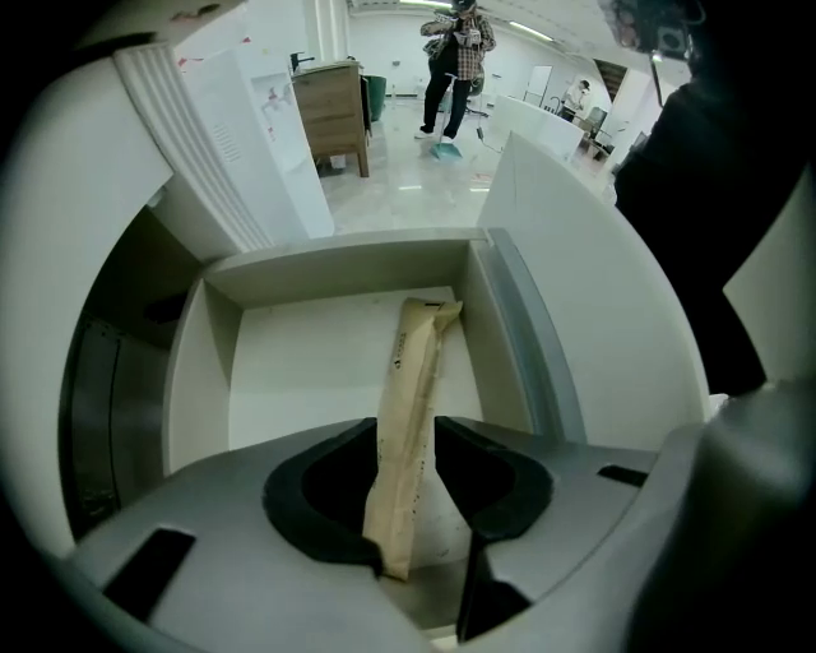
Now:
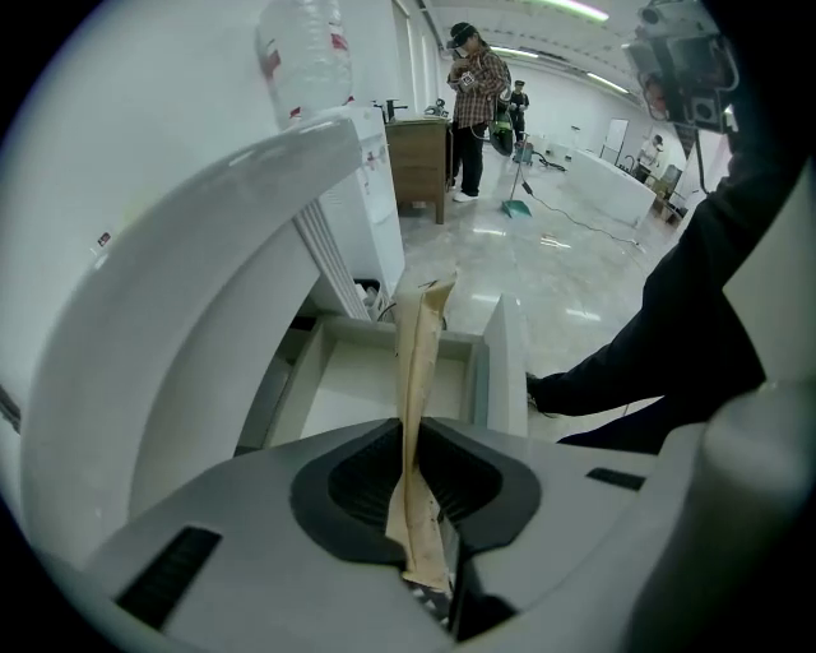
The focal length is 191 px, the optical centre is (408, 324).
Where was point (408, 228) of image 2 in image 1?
[331, 187]
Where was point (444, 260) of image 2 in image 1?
[377, 212]
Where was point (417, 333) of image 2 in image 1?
moved
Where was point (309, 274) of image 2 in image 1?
[150, 171]
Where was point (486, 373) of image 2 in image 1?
[521, 268]
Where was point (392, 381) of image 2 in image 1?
[346, 345]
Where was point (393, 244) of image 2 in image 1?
[315, 199]
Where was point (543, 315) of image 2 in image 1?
hidden
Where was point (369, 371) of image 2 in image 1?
[302, 340]
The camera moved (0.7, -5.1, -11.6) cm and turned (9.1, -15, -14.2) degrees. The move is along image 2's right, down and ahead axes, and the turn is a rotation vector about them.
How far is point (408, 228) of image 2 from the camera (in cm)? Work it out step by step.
Same point in image 1: (331, 187)
Lens distortion: too large to triangulate
Depth: about 141.5 cm
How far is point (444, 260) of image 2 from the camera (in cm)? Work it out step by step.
Same point in image 1: (377, 212)
Lens distortion: too large to triangulate
Depth: about 119.4 cm
